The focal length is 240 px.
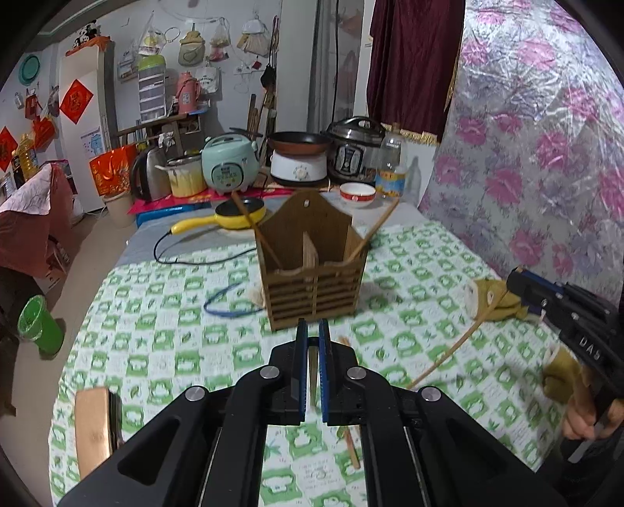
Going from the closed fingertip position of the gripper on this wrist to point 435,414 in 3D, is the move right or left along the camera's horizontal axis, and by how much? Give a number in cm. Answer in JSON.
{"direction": "right", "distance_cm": 3.7}

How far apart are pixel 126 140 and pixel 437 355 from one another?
2532 millimetres

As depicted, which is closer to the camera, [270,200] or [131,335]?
[131,335]

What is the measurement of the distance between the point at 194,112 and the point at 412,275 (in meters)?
1.951

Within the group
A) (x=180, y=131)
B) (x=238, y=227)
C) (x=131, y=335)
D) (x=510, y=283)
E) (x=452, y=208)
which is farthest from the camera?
(x=180, y=131)

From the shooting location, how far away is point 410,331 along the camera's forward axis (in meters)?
0.361

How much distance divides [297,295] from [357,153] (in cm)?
72.2

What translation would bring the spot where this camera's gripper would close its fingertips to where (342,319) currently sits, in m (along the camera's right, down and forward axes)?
(0.049, 0.055, 0.256)

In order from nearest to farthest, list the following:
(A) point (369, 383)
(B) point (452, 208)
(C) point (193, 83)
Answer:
(A) point (369, 383), (B) point (452, 208), (C) point (193, 83)

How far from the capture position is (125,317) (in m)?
0.350

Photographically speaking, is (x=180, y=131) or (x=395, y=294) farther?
(x=180, y=131)

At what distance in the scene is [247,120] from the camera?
197.3 centimetres

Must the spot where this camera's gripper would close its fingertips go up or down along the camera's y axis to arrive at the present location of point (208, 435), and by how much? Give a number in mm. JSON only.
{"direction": "down", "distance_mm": 18}

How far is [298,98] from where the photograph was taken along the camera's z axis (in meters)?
1.809

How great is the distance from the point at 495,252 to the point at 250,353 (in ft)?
2.239

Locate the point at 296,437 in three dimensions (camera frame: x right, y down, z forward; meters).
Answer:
(-0.019, 0.202, 0.230)

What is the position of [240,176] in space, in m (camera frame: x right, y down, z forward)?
(-0.258, -0.314, 0.782)

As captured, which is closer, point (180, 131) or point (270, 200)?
point (270, 200)

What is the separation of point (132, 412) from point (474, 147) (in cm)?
96.1

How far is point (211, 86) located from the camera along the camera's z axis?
5.083ft

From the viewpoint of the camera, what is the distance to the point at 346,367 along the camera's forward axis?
0.086 meters

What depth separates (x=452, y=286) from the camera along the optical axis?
0.452 metres

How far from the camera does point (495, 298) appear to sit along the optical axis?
351 millimetres

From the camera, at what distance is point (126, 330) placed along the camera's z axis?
325mm

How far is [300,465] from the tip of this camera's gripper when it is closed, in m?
0.202

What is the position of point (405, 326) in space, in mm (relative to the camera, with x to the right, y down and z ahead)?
(153, 101, 371)

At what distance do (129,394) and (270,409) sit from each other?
13.20 inches
